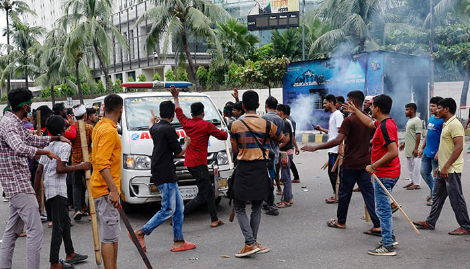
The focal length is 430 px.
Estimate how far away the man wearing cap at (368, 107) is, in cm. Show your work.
Edge pixels: (369, 95), (367, 115)
Physical size ≈ 34.5 cm
Size in pixels = √((369 - 367)² + (115 - 95)²) = 20 px
Depth = focal length × physical size / size in pixels = 430 × 34.5 / 20 = 741.8 cm
